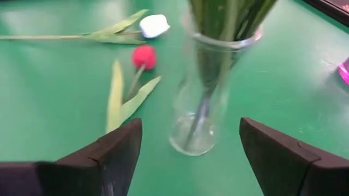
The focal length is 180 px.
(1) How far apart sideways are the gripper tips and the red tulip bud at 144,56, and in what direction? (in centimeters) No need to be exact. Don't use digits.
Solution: left by five centimetres
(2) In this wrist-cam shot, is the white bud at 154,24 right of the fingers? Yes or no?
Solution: no
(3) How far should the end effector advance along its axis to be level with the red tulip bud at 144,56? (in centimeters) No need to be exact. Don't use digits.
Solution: sixteen centimetres
